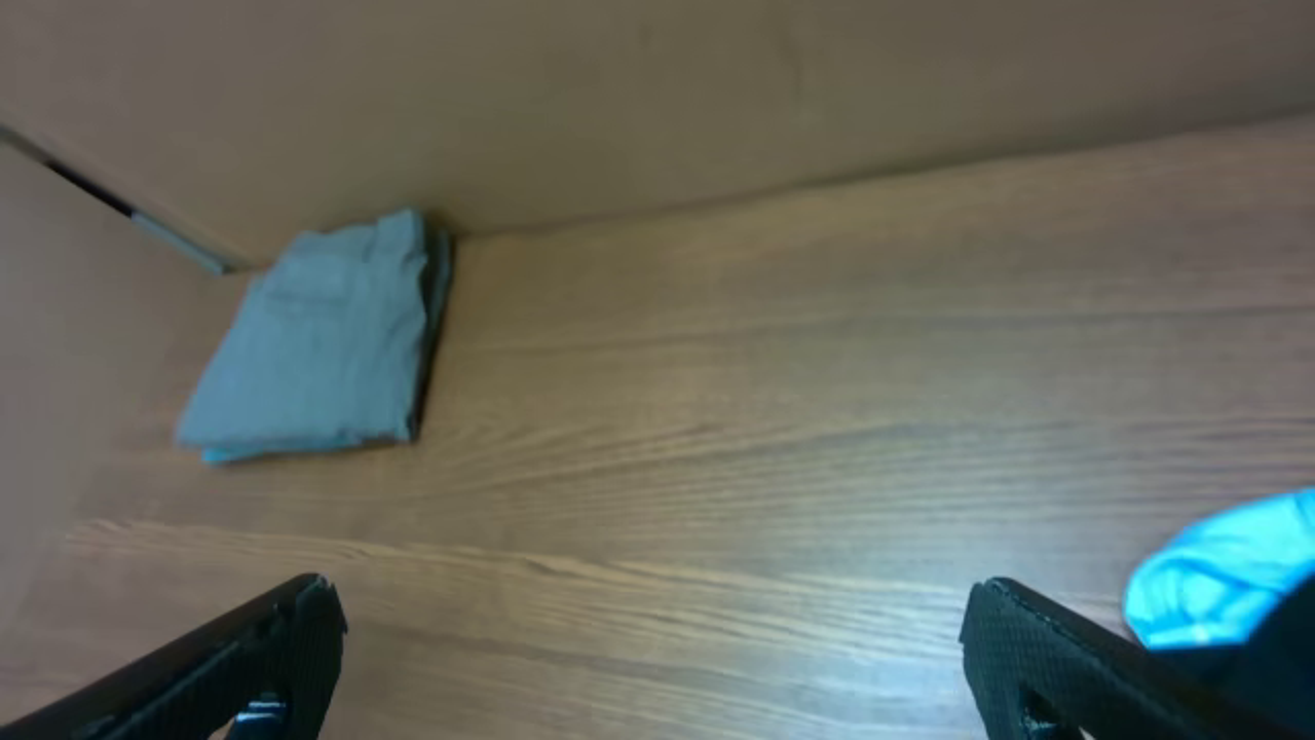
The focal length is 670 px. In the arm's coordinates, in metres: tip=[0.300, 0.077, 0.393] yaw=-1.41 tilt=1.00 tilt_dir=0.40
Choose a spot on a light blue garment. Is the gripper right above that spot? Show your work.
Light blue garment: pixel (1213, 584)
Where the gripper would land: (873, 722)
Gap right in the image ≈ 0.200 m
Gap up in the image ≈ 0.068 m
Image right, in the arm's axes = (cos(yaw), sin(yaw)) = (cos(-1.41), sin(-1.41)) = (0.160, -0.987)
Image up, in the arm's axes = (-sin(yaw), cos(yaw)) = (0.987, 0.160)
Move = gap right × image right + gap up × image up = 0.200 × (0.160, -0.987) + 0.068 × (0.987, 0.160) = (0.099, -0.187) m
Goal = tip + move = (0.300, 0.077) + (0.099, -0.187) = (0.399, -0.110) m
Distance to move = √(0.099² + (-0.187)²) = 0.212 m
Lined up (within 0.02 m)? 0.212 ≥ 0.02, so no
